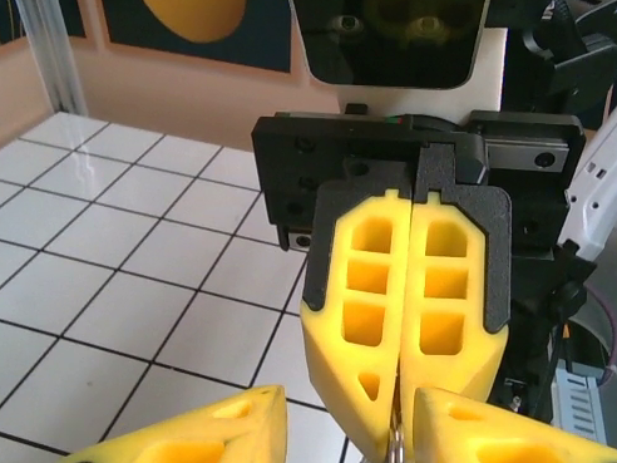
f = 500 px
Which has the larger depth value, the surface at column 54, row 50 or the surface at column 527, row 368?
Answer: The surface at column 54, row 50
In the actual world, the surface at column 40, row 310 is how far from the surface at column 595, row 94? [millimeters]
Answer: Approx. 537 millimetres
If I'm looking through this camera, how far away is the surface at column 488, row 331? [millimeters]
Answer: Approx. 115 millimetres
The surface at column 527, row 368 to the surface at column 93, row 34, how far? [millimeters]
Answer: Approx. 807 millimetres
